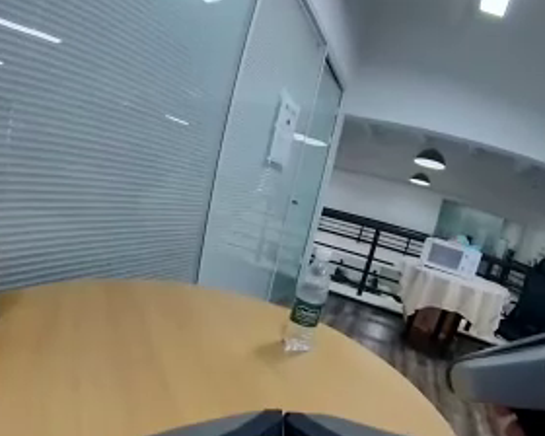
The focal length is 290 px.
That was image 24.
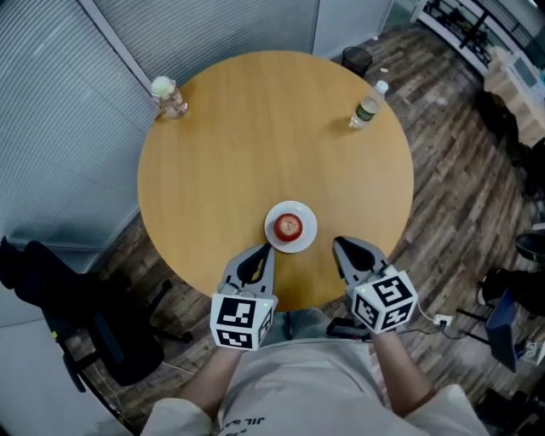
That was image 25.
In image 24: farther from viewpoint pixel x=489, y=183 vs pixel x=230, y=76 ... Pixel x=489, y=183.
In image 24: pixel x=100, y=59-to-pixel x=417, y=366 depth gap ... 4.0 feet.
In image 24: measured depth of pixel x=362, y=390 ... 1.6 feet.
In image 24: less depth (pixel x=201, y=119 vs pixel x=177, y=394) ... Pixel x=177, y=394.
